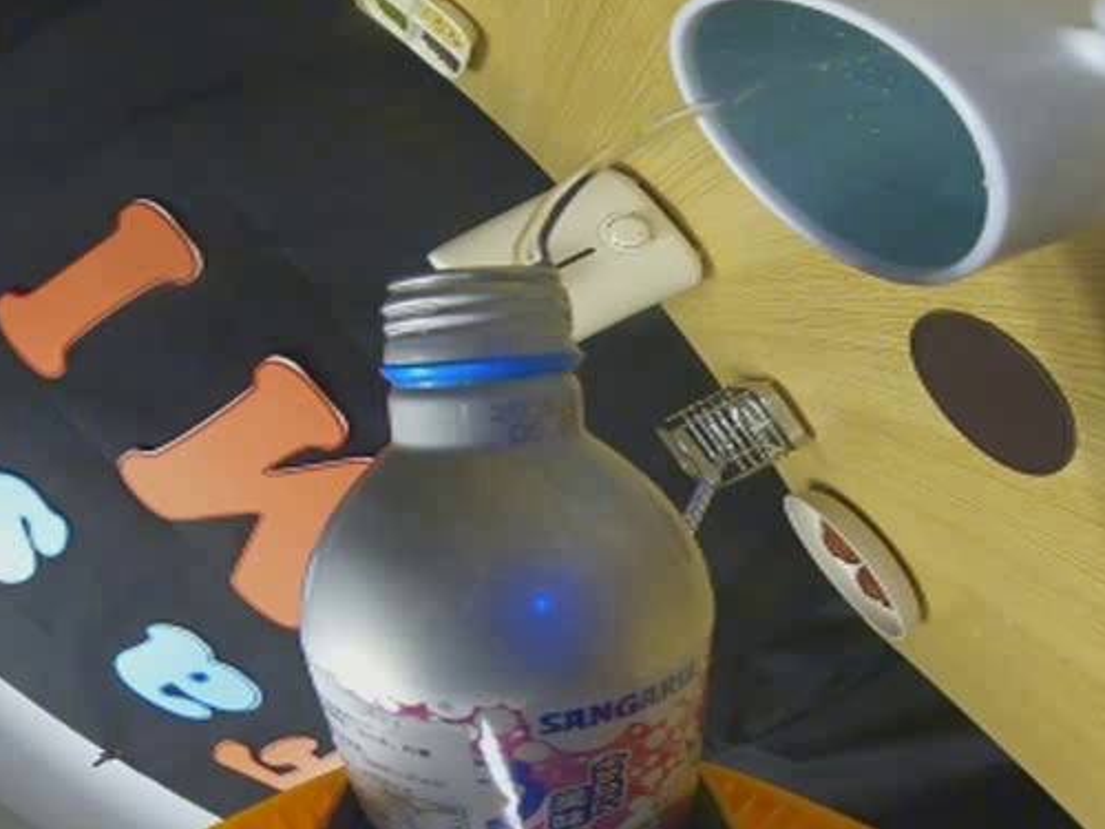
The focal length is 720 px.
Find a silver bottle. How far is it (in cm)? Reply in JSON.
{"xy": [504, 580], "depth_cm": 8.8}
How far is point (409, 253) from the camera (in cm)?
75.6
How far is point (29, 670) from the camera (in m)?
1.01
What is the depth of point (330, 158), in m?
0.68
